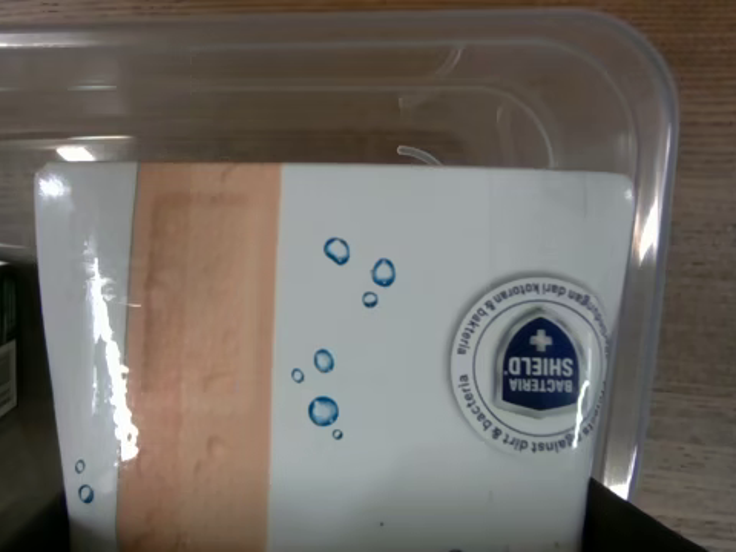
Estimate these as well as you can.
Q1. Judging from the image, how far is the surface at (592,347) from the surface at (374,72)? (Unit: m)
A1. approximately 0.140m

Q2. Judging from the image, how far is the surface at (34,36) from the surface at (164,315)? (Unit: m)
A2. approximately 0.178m

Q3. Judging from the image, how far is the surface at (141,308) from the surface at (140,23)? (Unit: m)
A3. approximately 0.159m

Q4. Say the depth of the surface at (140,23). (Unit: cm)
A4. approximately 17.5cm

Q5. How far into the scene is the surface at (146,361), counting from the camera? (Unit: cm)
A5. approximately 6.2cm

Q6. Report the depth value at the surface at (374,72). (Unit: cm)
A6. approximately 17.7cm

